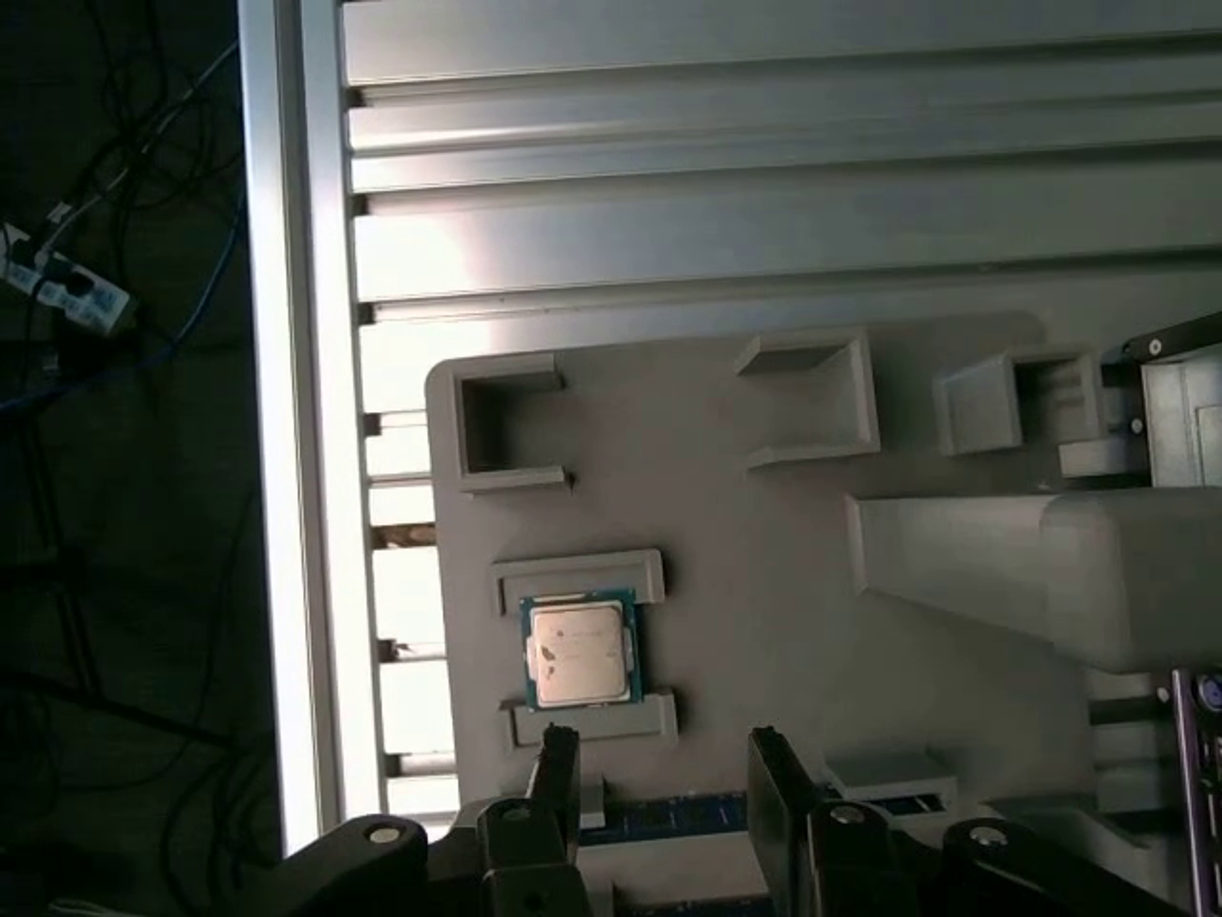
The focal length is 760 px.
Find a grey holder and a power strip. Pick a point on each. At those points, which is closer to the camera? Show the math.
Grey holder: at (833, 358), depth ~ 24.2 cm
Power strip: at (104, 306), depth ~ 109.9 cm
Depths: 24.2 < 109.9
Answer: grey holder
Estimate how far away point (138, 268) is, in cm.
112.3
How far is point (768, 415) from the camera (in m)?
0.261
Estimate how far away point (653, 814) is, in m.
0.247
